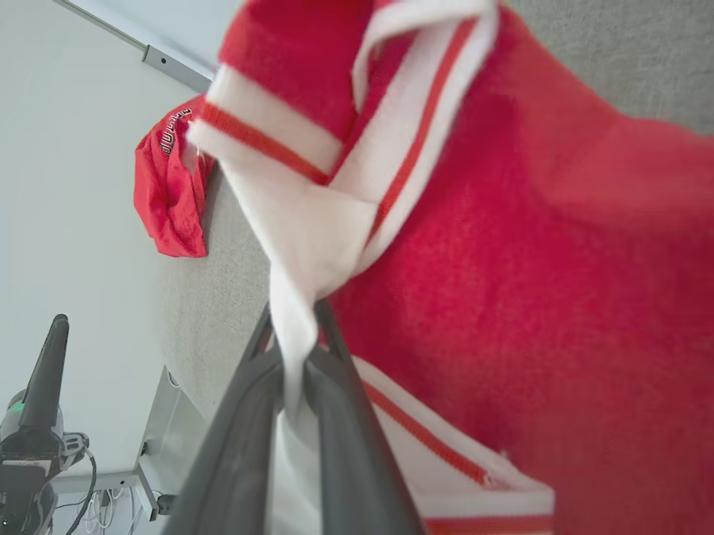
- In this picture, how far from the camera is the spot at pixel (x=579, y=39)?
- 0.158 meters.
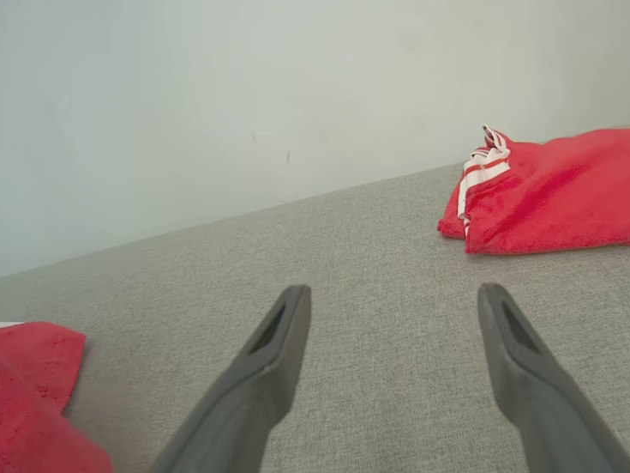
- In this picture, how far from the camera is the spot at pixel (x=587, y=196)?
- 0.229 meters.
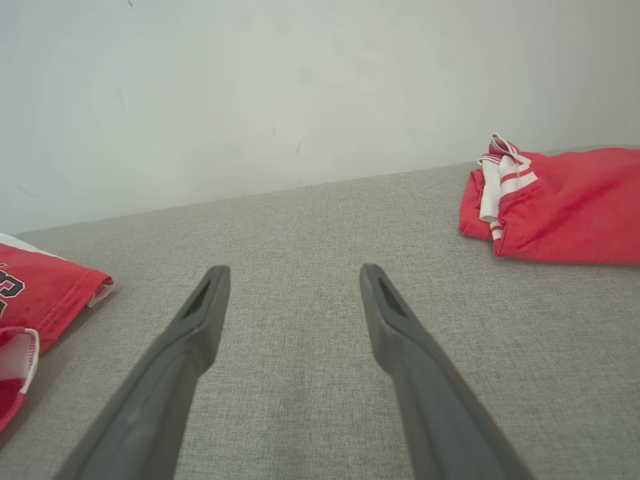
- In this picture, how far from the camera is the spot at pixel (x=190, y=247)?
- 0.303 meters.
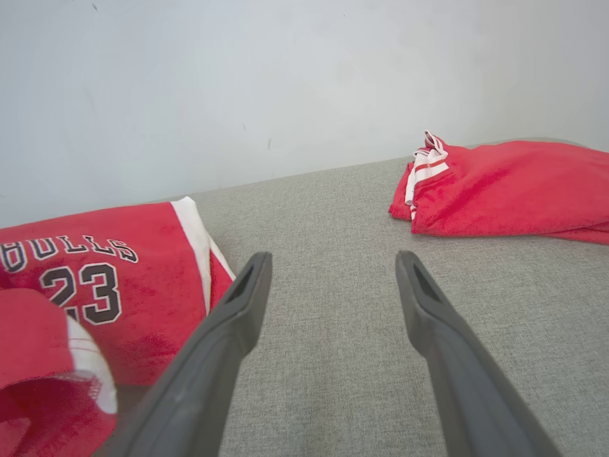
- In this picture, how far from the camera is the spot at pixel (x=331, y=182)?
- 0.359 meters.
